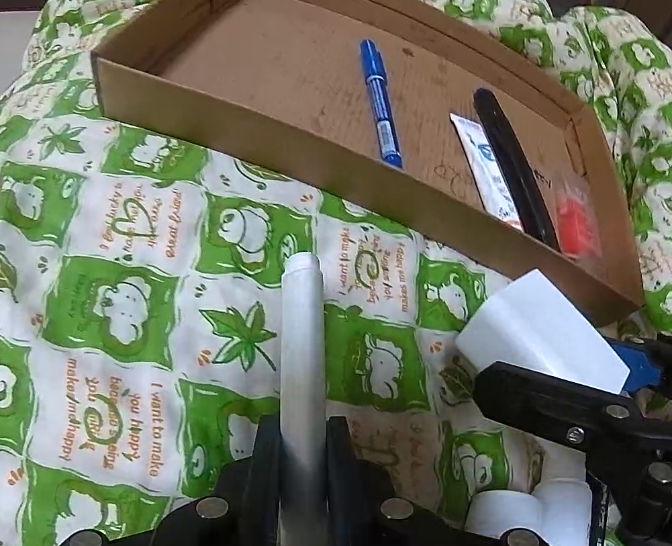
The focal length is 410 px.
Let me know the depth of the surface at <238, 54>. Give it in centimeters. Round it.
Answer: 22 cm
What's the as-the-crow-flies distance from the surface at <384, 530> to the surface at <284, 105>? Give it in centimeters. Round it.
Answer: 20 cm
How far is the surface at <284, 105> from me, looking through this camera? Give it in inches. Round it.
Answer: 8 in
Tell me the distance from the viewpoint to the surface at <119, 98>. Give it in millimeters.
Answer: 155 mm
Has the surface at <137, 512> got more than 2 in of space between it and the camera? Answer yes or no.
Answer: yes
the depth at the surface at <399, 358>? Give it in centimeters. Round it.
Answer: 16 cm
